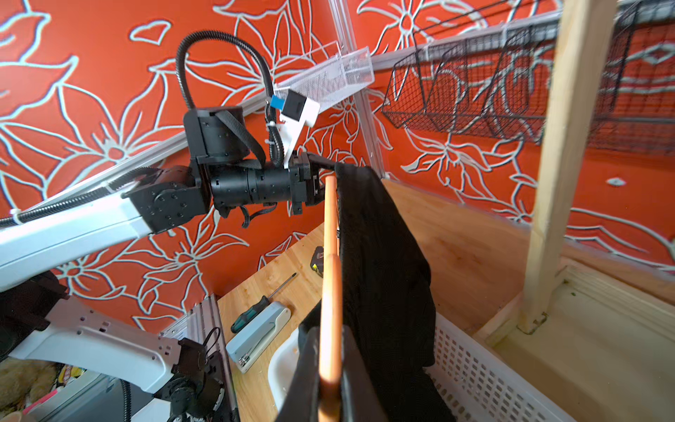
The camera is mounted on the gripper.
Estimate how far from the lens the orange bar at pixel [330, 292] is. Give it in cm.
Approximately 8.4 centimetres.
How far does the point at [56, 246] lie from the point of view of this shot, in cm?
28.4 centimetres.
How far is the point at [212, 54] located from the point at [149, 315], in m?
They're about 0.703 metres apart.
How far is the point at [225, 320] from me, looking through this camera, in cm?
It's 66.2 centimetres away.
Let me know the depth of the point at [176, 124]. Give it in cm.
It's roughly 59.2 centimetres from the lens.
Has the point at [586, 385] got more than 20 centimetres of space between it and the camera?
yes
